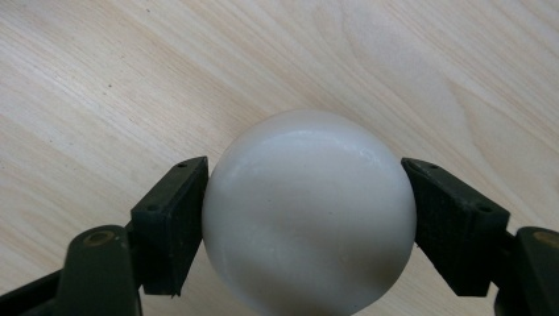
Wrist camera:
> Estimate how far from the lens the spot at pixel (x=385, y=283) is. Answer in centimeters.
7.4
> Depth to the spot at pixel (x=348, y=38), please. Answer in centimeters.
14.2
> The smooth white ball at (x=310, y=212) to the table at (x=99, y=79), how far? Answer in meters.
0.135
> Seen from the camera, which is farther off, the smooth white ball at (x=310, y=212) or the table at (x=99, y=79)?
table
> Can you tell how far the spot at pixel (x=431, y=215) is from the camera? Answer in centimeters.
7.8
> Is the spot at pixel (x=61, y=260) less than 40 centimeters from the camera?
yes
